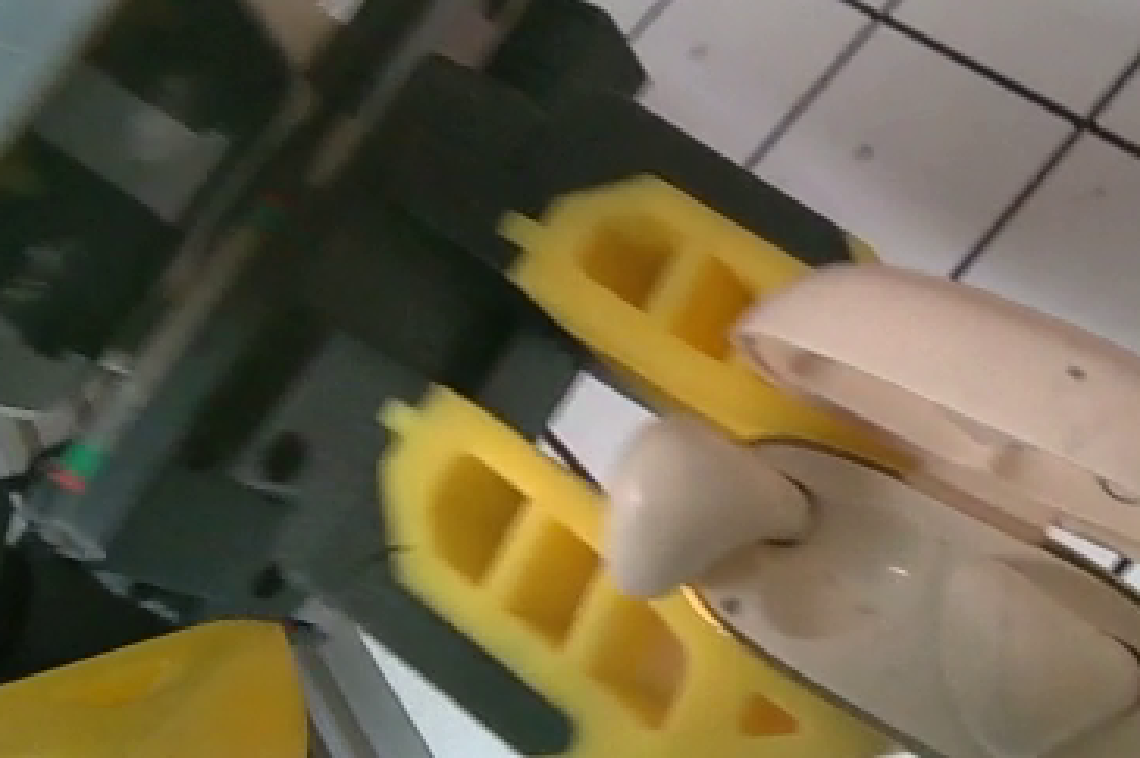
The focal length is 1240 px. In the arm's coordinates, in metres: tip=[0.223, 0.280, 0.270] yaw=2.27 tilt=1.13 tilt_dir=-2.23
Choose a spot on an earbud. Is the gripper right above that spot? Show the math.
Earbud: at (696, 496)
Going straight down, the gripper lands at: (895, 754)
Offset right in the image ~ -0.010 m
Offset up in the image ~ 0.019 m
Image right, in the arm's axes = (cos(yaw), sin(yaw)) = (cos(2.27), sin(2.27)) = (-0.644, 0.765)
Image up, in the arm's axes = (-sin(yaw), cos(yaw)) = (-0.765, -0.644)
Move = offset right * image right + offset up * image up = -0.010 * (-0.644, 0.765) + 0.019 * (-0.765, -0.644) = (-0.008, -0.020) m
Goal = tip + move = (0.223, 0.280) + (-0.008, -0.020) = (0.215, 0.260) m
Distance to move = sqrt((-0.008)**2 + (-0.020)**2) = 0.022 m
Lined up (within 0.02 m)? 0.022 >= 0.02, so no
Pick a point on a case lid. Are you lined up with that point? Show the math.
Case lid: at (1025, 411)
Going straight down, the gripper lands at: (895, 754)
Offset right in the image ~ 0.020 m
Offset up in the image ~ 0.022 m
Image right, in the arm's axes = (cos(yaw), sin(yaw)) = (cos(2.27), sin(2.27)) = (-0.644, 0.765)
Image up, in the arm's axes = (-sin(yaw), cos(yaw)) = (-0.765, -0.644)
Move = offset right * image right + offset up * image up = 0.020 * (-0.644, 0.765) + 0.022 * (-0.765, -0.644) = (-0.030, 0.001) m
Goal = tip + move = (0.223, 0.280) + (-0.030, 0.001) = (0.193, 0.281) m
Distance to move = sqrt((-0.030)**2 + 0.001**2) = 0.030 m
Lined up (within 0.02 m)? 0.030 >= 0.02, so no
